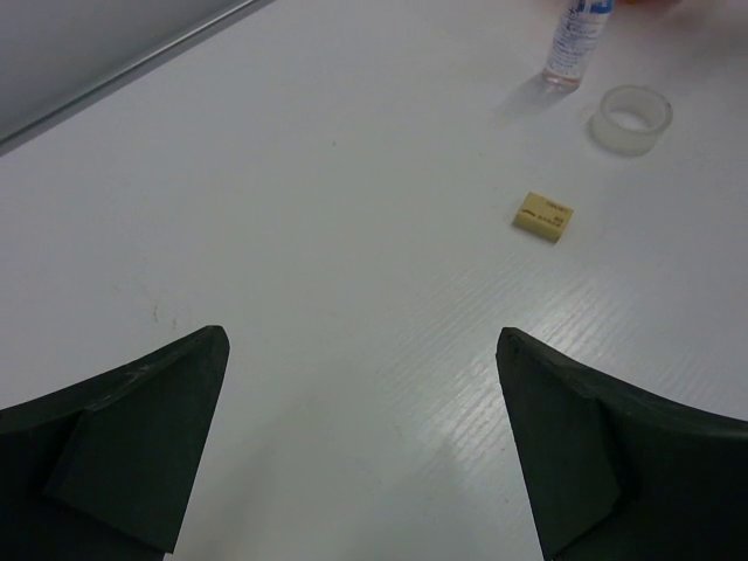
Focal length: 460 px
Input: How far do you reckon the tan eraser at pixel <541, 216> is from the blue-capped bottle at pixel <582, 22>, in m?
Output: They're about 0.142 m apart.
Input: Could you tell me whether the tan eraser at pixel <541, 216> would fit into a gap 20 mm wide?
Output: No.
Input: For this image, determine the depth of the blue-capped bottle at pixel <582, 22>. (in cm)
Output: 31.4 cm.
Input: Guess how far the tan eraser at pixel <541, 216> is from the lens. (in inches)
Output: It's 11.8 in away.
